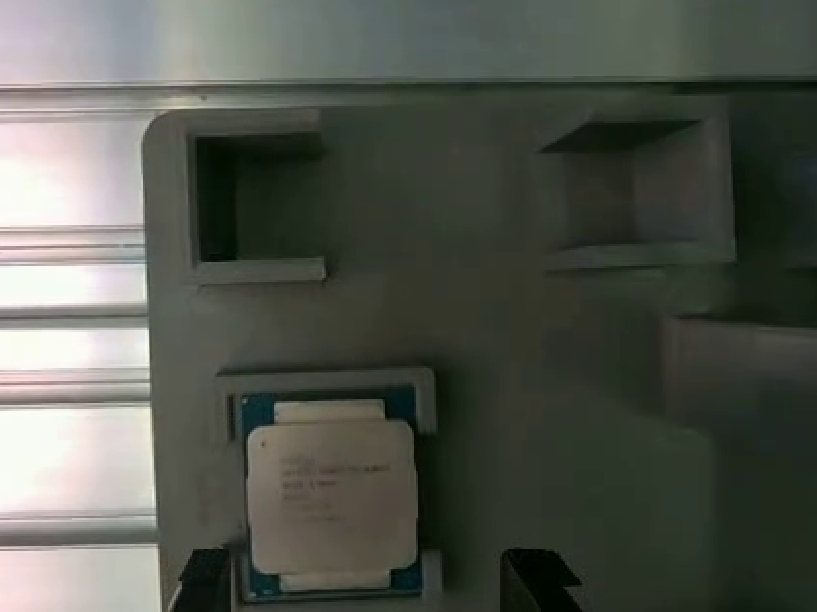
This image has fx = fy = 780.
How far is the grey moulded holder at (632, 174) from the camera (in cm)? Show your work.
True span ≈ 5.1 cm
Edges: (534, 187), (729, 177)
Apparent span = √((729 − 534)² + (187 − 177)²) = 195 px
Distance from the camera = focal length × true span / apparent span = 780 × 5.1 / 195 = 20.4 cm
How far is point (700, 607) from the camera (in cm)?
21.5
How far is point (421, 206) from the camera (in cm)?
21.1
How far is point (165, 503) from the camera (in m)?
0.210
